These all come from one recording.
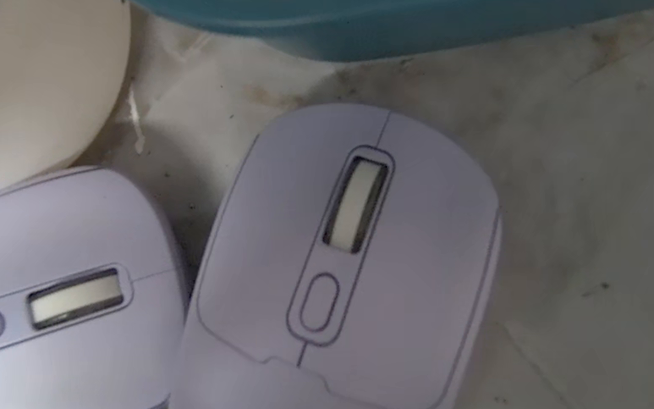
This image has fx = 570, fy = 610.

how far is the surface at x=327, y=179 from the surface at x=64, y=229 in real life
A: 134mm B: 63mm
B
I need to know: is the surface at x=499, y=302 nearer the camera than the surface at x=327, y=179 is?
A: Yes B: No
B
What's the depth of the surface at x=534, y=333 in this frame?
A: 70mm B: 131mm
B
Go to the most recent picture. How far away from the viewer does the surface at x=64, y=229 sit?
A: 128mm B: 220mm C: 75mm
A
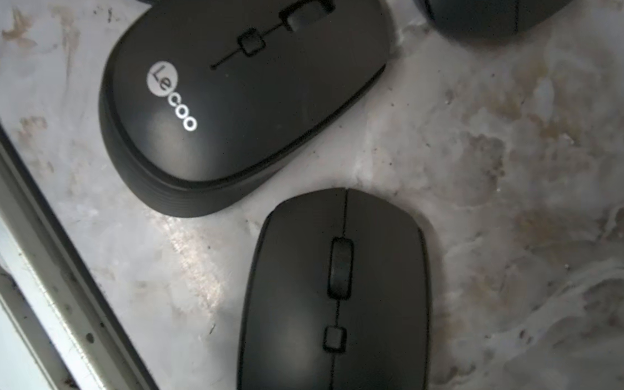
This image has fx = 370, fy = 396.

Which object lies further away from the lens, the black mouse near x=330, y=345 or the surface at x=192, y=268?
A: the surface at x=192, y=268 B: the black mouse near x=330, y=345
A
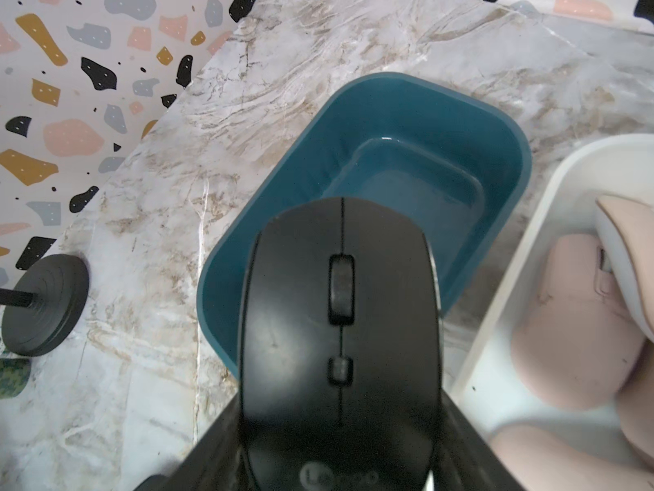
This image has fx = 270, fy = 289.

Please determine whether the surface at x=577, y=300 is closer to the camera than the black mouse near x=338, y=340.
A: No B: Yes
A
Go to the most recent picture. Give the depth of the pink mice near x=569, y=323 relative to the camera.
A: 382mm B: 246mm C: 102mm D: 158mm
D
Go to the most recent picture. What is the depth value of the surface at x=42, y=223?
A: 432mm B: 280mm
A
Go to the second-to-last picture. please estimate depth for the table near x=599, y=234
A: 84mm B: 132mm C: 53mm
B
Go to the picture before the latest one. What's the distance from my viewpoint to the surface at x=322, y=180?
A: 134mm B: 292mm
A
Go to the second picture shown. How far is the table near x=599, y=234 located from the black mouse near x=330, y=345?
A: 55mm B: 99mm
B
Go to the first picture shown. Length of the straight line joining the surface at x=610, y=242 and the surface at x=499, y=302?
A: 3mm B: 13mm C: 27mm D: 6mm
C
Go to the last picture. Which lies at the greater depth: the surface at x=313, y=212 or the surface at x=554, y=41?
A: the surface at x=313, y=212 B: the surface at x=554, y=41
B
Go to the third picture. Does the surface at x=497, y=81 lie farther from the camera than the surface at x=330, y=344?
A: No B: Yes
B
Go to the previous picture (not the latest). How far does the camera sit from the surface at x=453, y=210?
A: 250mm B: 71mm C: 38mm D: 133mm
D
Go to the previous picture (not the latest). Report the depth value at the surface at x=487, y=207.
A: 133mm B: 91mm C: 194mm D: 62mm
A
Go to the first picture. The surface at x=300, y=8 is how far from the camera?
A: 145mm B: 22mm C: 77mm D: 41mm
C
